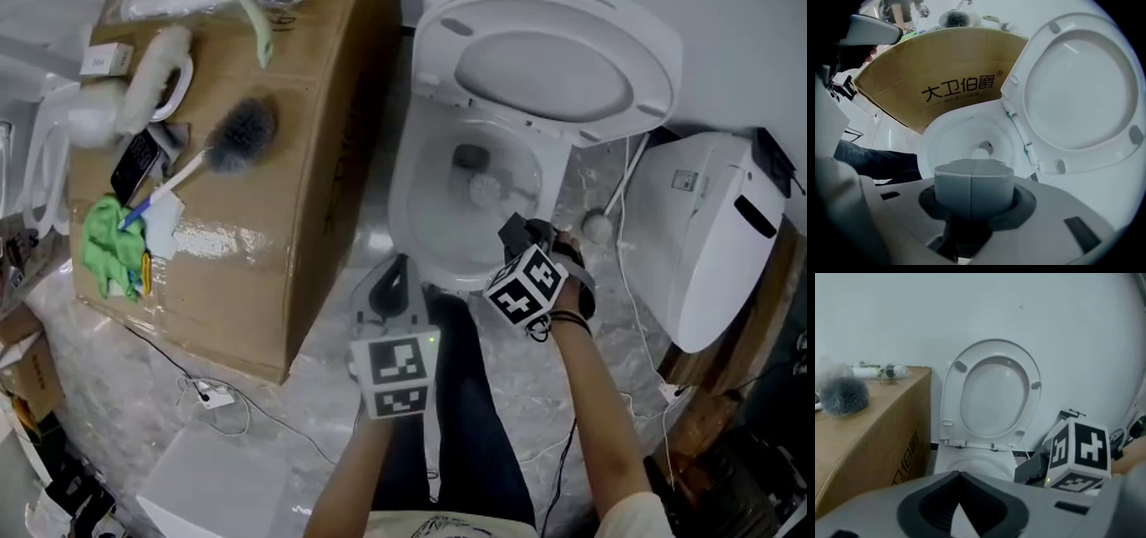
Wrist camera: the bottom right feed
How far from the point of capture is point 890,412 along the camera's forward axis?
179 mm

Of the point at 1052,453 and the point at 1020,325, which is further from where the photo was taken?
the point at 1020,325

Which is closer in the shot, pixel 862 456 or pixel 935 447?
pixel 862 456

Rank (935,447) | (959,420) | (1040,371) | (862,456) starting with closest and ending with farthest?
(862,456), (959,420), (1040,371), (935,447)

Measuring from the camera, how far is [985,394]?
371mm

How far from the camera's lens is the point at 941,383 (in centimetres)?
55.2

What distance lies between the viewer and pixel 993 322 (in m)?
0.457

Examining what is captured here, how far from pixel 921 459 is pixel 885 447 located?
370mm

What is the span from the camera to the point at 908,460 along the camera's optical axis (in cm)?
29.8

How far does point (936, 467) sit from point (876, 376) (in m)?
0.416

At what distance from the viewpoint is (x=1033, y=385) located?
37.3 centimetres

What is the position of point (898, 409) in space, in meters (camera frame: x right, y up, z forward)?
(-0.199, -0.006, 0.219)

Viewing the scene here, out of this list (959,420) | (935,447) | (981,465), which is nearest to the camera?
(959,420)

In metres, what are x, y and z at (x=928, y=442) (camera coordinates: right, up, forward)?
(-0.332, -0.242, 0.622)

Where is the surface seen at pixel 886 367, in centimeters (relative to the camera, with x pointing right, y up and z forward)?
(-32.9, 15.0, 29.5)

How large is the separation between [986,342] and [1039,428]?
0.787 meters

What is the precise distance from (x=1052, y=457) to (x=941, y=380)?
21.67 inches

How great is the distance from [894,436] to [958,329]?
0.502 m

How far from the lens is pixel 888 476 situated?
0.167m

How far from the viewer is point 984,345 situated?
0.304 metres

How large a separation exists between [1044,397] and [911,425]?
776 mm

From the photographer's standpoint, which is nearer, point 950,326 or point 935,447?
point 950,326

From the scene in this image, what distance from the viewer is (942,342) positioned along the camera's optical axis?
458mm
